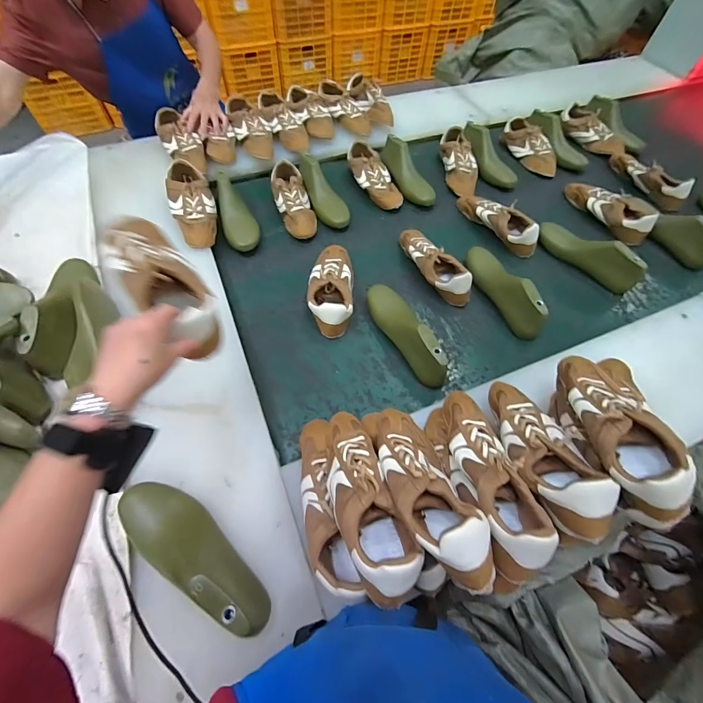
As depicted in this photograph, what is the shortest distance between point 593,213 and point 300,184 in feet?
2.732

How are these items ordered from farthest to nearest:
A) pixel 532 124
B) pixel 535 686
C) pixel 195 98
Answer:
1. pixel 532 124
2. pixel 195 98
3. pixel 535 686

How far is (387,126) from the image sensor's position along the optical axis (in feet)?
3.521

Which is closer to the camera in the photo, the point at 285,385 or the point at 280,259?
the point at 285,385

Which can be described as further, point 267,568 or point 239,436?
point 239,436

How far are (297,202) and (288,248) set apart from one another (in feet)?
0.424

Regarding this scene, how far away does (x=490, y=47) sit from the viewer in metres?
1.552

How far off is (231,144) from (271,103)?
198mm

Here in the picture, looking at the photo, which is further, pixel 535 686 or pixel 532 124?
pixel 532 124

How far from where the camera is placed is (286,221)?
3.012ft

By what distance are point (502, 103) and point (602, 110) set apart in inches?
13.51

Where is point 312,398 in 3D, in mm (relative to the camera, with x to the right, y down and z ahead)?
(-79, 93, 680)

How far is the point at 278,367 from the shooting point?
71.7cm

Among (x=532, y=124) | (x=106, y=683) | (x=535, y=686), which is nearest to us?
(x=106, y=683)

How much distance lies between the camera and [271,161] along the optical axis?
3.264 ft

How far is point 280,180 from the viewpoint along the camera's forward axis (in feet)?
2.976

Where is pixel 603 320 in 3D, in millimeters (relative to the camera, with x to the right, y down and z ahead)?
(561, -69, 756)

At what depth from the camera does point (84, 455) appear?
29.4cm

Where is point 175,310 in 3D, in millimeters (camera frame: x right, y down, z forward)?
(-202, -47, 391)

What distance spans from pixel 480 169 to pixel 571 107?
0.468 metres

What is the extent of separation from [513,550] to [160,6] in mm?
1510

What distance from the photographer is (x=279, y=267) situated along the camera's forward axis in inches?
33.23

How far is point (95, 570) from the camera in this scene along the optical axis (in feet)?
1.564
